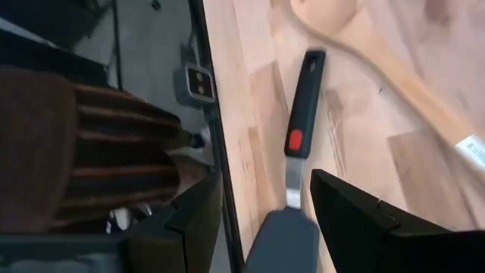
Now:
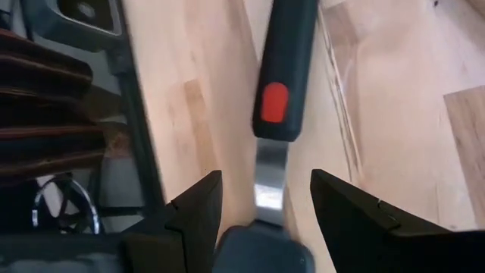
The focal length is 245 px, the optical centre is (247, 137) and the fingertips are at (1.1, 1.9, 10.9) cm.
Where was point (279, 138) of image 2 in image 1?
[297, 156]
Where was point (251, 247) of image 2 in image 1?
[283, 223]
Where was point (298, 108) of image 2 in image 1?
[307, 142]
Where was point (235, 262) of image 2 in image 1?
[273, 231]
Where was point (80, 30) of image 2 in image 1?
[197, 99]
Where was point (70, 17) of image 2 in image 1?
[193, 93]
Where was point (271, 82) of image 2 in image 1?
[294, 129]
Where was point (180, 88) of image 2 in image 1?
[246, 130]
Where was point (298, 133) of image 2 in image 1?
[308, 155]
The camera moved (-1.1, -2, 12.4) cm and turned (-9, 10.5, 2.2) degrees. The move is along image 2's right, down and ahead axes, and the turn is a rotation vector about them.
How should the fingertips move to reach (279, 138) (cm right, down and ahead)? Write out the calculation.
Same point in image 1: (297, 156)
Lens distortion: small
Without the rotation = (297, 156) rotated by (9, -10.5, -2.2) degrees = (251, 116)
Disparity in x = 251 - 279 = -28 px
Pixels from centre = 251 - 247 = 4 px
Depth = (focal length * move right - pixels from centre * move ahead) / disparity = (245 * (-1.1) - 4 * 12.4) / (-28) = (-269.5 - 49.6) / (-28) = -319.1 / (-28) = 11.4 cm
Right of the camera = (x - centre x) * depth / focal length = (279 - 247) * 11.4 / 245 = 1.5 cm
Down from the camera = (y - centre y) * depth / focal length = (138 - 137) * 11.4 / 245 = 0.0 cm
Offset = (right, down, depth) - fingertips = (1.5, 0.0, 11.4) - (1.1, 1.9, 10.9) = (0.4, -1.9, 0.5) cm
Between the fingers? maybe
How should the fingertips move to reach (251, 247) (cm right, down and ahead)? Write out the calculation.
Same point in image 1: (283, 223)
Lens distortion: small
Without the rotation = (283, 223) rotated by (9, -10.5, -2.2) degrees = (240, 180)
Disparity in y = 180 - 247 = -67 px
Pixels from centre = 180 - 137 = 43 px
Depth = (focal length * move down - pixels from centre * move ahead) / disparity = (245 * (-2) - 43 * 12.4) / (-67) = (-490 - 533.2) / (-67) = -1023.2 / (-67) = 15.3 cm
Right of the camera = (x - centre x) * depth / focal length = (251 - 247) * 15.3 / 245 = 0.2 cm
Down from the camera = (y - centre y) * depth / focal length = (247 - 137) * 15.3 / 245 = 6.9 cm
Offset = (right, down, depth) - fingertips = (0.2, 6.9, 15.3) - (1.1, 1.9, 10.9) = (-0.9, 5.0, 4.4) cm
Between the fingers? no
